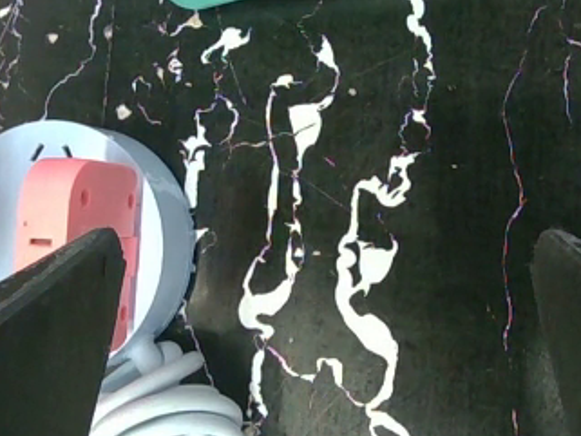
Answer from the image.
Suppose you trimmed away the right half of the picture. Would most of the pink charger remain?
Yes
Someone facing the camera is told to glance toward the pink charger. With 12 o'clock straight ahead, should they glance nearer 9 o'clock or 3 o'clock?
3 o'clock
